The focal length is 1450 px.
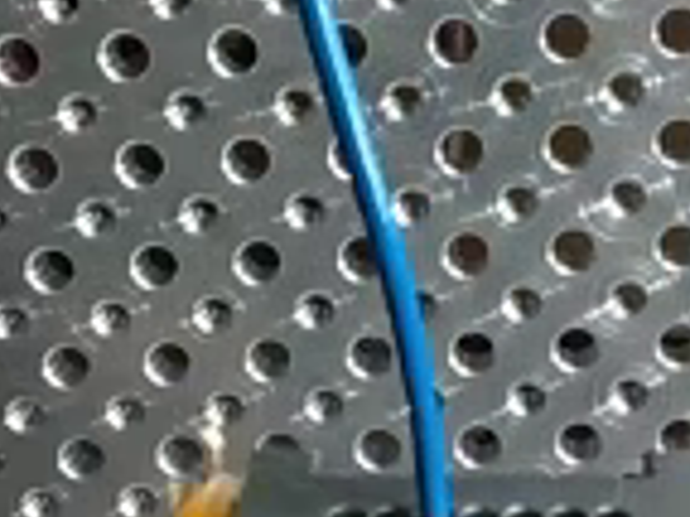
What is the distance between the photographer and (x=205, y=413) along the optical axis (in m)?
0.29

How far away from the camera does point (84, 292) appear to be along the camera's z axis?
285mm

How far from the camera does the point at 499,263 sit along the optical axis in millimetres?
274

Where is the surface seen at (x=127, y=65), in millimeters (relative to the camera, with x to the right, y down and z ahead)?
(-40, -36, 276)

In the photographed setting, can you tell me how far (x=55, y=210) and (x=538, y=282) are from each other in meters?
0.09

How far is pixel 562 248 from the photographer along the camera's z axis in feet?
0.91

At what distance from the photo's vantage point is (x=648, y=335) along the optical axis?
27.5 centimetres

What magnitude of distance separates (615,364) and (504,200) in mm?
39

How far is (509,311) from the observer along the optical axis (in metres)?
0.28

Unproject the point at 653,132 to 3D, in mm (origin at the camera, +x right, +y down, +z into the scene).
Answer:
(56, -23, 263)

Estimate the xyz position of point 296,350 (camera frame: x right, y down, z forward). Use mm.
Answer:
(-9, 18, 284)

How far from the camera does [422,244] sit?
0.900 ft

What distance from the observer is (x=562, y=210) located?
26.9 centimetres

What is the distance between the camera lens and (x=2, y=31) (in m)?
0.27

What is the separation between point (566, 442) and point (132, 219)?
0.10 meters

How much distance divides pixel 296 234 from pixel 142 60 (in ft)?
0.14
